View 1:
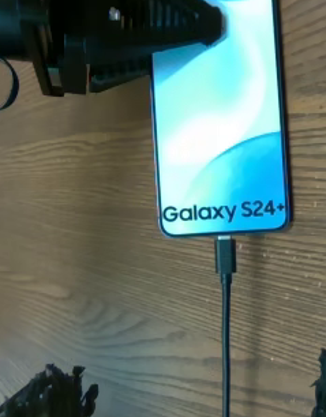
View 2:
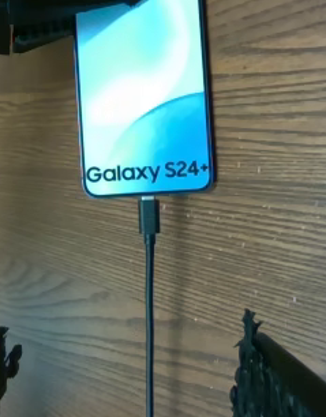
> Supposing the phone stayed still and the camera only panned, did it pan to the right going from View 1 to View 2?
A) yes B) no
A) yes
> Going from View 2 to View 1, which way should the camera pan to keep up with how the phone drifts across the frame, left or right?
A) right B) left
A) right
